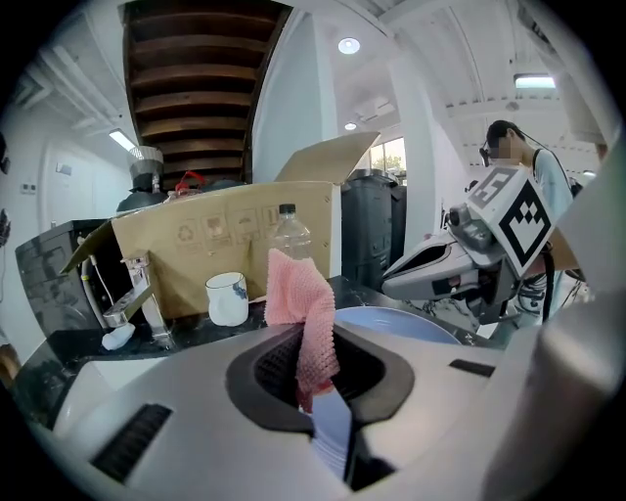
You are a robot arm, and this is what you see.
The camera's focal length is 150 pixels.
How far does the camera sit from the plate near (x=405, y=324)?
21.9 cm
Checking: how far is the cloth near (x=301, y=314) from my camera right now?
9.7 cm
Please determine how far apart point (x=227, y=130) and the cloth near (x=301, y=314) are.
204.9 cm
Compare the depth of point (x=339, y=283) and point (x=227, y=130). Which is farther?
point (x=227, y=130)
Check: point (x=328, y=217) nearer than 28 cm to camera? (Y/N)
N
Which is nearer to us in this shot, point (x=217, y=223) or point (x=230, y=168)?
point (x=217, y=223)
Is point (x=380, y=308) further away from the camera than point (x=348, y=280)? (Y/N)
N
Straight-line distance, the plate near (x=405, y=324) to point (x=217, y=223)?
39.6 cm
